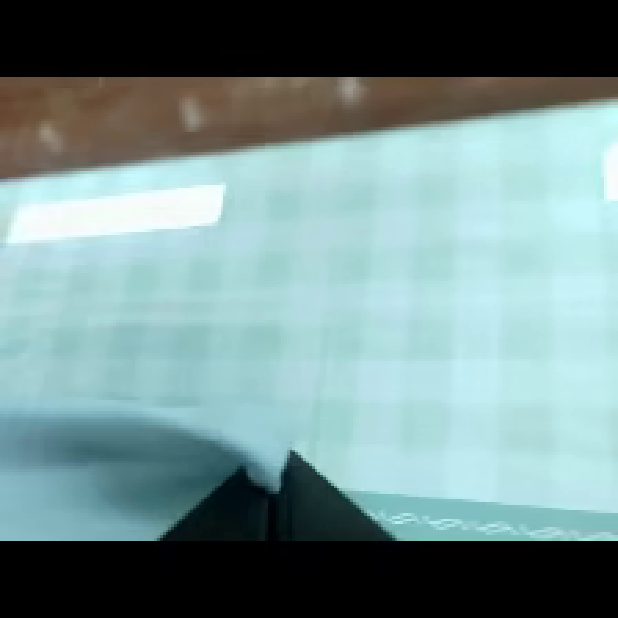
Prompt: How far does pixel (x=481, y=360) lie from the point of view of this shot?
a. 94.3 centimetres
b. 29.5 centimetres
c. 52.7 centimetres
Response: c

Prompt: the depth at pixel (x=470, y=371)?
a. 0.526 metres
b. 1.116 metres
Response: a

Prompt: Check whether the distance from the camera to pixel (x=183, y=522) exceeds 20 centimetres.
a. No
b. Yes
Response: a

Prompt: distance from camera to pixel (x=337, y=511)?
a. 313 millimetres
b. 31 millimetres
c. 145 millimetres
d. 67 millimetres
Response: c

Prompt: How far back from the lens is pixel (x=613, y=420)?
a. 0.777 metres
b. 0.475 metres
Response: b

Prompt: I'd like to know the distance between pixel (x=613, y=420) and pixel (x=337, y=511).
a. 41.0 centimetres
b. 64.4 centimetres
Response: a

